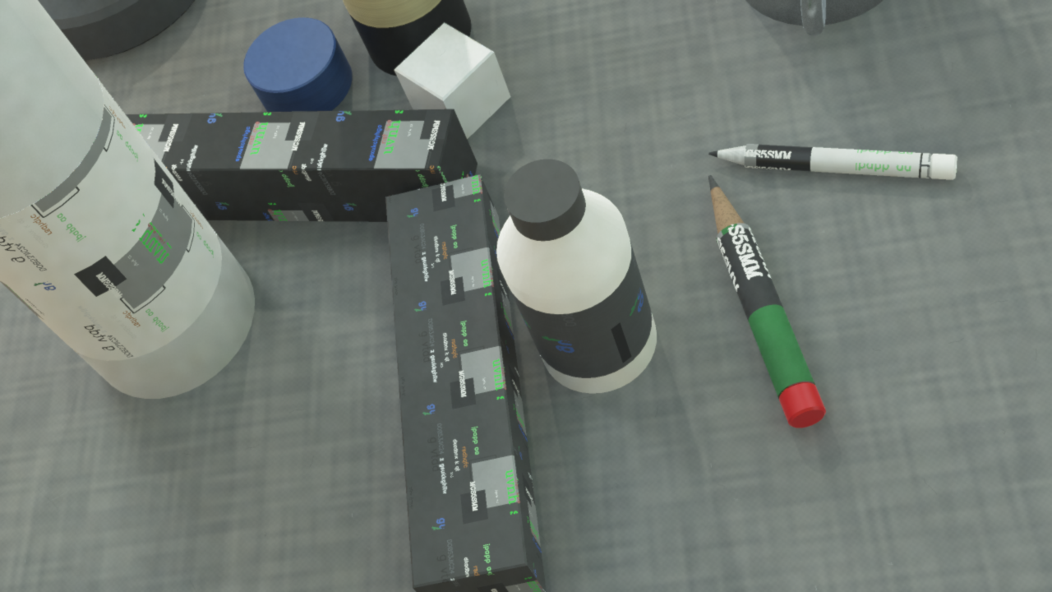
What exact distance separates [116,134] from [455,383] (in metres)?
0.176

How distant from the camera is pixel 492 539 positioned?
0.530m

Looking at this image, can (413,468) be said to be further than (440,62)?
No

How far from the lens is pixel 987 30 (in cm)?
65.0

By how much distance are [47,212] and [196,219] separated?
0.315 ft

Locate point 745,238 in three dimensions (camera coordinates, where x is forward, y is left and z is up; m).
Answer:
(0.601, -0.100, 0.026)

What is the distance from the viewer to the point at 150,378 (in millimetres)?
633

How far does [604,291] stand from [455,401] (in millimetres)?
85

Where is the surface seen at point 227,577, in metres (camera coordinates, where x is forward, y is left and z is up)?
(0.590, 0.134, -0.126)

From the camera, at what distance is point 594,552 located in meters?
0.556

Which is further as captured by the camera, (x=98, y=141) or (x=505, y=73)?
(x=505, y=73)

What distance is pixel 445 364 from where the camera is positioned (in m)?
0.578

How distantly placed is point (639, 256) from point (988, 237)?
0.157 meters

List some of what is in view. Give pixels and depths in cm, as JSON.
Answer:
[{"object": "block", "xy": [454, 78], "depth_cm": 66.4}, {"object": "marker", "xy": [766, 315], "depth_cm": 57.7}]

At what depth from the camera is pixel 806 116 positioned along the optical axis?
64.8cm

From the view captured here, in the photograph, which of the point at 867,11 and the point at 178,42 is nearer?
the point at 867,11

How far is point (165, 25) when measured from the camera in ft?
2.570

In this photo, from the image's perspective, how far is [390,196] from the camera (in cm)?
63.4
